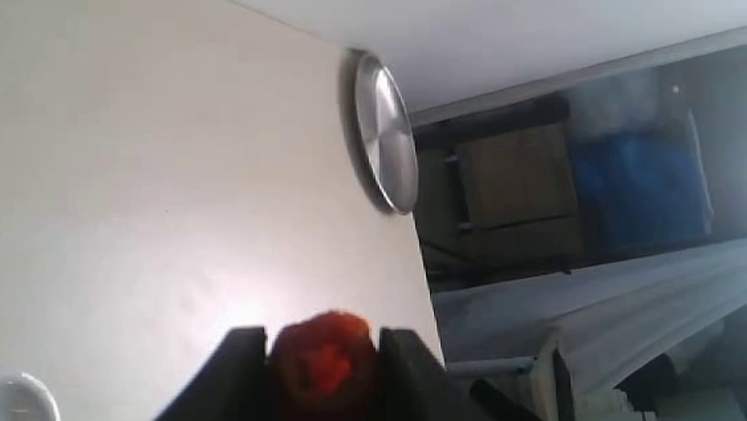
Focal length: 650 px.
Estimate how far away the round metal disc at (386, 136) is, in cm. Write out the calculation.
Physical size: about 20.6 cm
Endpoints: (370, 54), (402, 213)
Size in pixels = sqrt((402 - 370)^2 + (213 - 54)^2) = 162 px
Depth = focal length * physical size / size in pixels = 650 * 20.6 / 162 = 82.7 cm
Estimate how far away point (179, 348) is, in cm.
39.0
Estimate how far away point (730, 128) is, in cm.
329.3
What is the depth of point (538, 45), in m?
1.038
